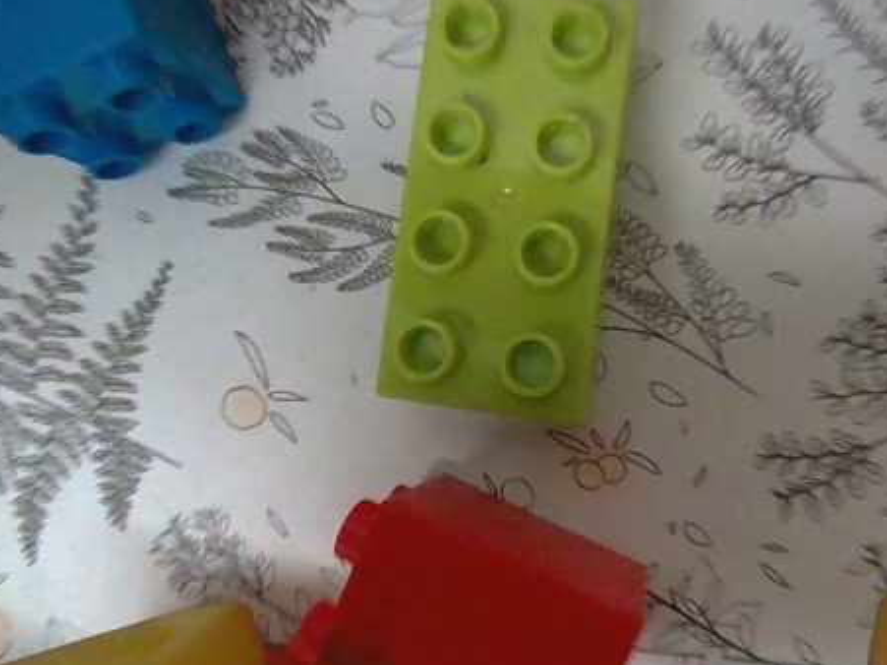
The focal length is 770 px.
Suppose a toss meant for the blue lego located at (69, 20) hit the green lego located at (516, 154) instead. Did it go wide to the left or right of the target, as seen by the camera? Right
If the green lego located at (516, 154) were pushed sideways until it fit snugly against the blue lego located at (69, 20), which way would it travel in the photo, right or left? Left
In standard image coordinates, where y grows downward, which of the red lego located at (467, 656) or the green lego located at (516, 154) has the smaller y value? The green lego
